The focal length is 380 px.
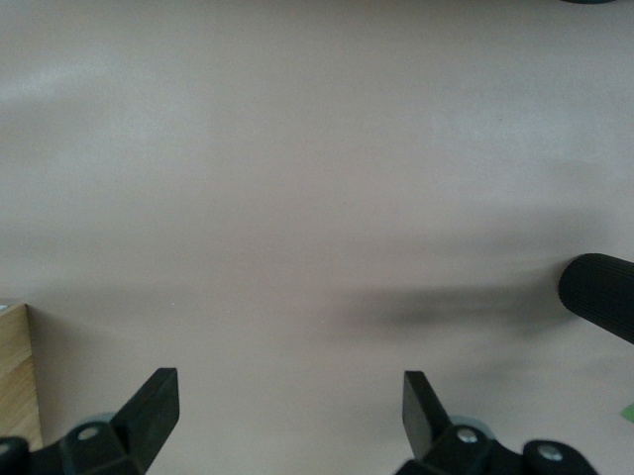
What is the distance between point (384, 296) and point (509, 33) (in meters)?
0.386

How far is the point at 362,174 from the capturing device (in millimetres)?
514

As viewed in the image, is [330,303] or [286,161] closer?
[286,161]

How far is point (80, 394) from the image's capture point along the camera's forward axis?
0.541m

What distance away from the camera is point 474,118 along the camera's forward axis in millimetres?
511

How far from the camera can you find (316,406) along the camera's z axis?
571mm

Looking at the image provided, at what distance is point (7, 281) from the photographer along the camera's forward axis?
50.5 centimetres

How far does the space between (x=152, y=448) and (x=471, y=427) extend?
10.4 cm

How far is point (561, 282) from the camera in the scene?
1.842ft

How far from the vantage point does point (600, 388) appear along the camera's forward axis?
60.2 cm

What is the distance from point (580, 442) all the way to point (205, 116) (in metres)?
0.761

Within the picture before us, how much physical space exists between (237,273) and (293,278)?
78mm

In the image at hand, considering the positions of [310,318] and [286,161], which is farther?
[310,318]

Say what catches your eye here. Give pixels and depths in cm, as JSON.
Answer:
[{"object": "cabinet", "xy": [15, 371], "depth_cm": 49.5}]

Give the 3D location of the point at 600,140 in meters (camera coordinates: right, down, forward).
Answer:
(0.392, -0.138, 0.529)

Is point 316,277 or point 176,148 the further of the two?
point 316,277

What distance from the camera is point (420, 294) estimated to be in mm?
551

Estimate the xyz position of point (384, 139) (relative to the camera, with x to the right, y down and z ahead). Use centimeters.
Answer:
(8.6, -13.2, 50.7)
